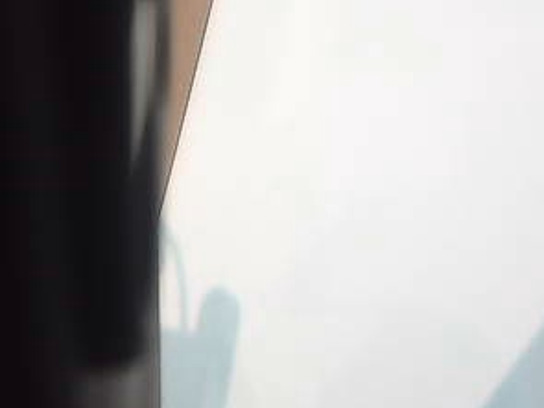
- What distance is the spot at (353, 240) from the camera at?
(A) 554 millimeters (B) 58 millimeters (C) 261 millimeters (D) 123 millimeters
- C
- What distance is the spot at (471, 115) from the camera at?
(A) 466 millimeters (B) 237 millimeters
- B
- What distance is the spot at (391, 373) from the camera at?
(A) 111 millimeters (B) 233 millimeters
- B
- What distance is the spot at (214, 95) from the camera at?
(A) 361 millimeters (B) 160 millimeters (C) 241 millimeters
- A
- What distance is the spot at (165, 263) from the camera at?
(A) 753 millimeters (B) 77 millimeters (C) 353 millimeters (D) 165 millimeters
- C
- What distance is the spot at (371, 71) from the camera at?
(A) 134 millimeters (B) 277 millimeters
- B
